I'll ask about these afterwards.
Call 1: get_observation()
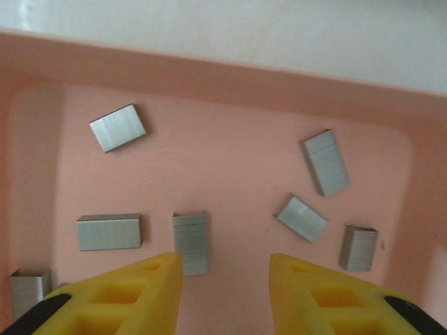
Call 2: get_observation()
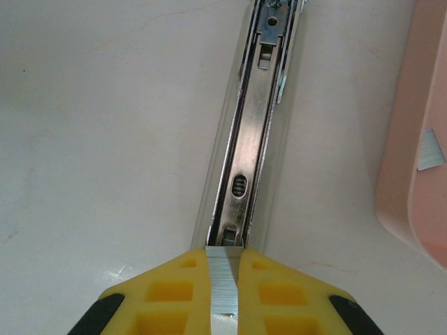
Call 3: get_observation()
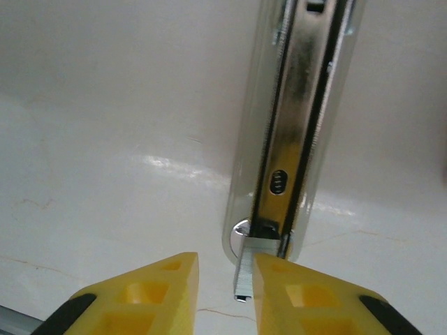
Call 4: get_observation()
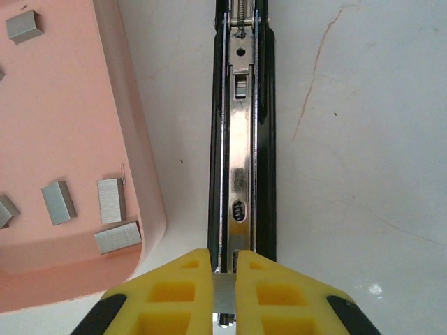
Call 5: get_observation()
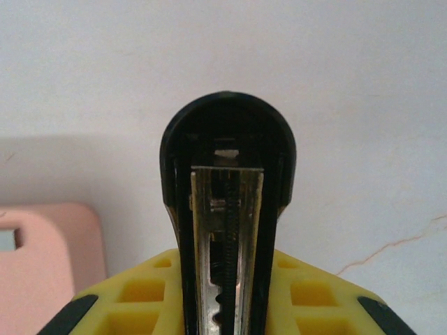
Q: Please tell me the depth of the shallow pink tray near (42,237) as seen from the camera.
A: Around 16.6 cm
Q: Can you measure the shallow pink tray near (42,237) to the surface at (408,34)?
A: Around 24.0 cm
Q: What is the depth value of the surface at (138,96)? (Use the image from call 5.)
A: Around 15.7 cm
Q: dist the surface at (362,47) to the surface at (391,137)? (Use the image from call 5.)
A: Around 5.2 cm
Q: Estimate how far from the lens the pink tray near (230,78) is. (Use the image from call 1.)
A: Around 7.8 cm
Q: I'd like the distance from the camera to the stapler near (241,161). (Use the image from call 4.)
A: Around 11.7 cm
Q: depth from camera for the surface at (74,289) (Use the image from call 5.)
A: Around 16.8 cm
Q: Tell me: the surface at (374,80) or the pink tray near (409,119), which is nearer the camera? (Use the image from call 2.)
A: The pink tray near (409,119)
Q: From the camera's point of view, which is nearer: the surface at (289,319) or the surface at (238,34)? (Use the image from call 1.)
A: The surface at (289,319)
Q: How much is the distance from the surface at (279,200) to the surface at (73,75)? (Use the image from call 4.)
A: Around 14.2 cm
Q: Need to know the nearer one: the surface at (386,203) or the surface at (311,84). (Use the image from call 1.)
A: The surface at (311,84)
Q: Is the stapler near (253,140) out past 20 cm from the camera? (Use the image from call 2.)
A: No
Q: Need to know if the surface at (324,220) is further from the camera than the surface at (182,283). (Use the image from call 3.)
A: Yes
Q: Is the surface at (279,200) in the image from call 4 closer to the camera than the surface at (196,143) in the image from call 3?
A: No
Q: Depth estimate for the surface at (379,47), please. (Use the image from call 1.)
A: Around 11.2 cm
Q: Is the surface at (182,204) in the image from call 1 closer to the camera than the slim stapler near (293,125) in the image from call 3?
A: No
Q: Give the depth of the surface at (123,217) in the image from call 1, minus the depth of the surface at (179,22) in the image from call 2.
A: -4.3 cm
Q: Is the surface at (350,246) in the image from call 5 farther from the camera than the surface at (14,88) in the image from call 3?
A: Yes
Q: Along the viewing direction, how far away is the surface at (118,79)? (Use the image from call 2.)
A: Around 15.2 cm
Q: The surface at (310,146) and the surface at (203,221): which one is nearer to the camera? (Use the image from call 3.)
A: The surface at (310,146)
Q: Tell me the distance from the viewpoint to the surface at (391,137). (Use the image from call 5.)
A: Around 15.2 cm
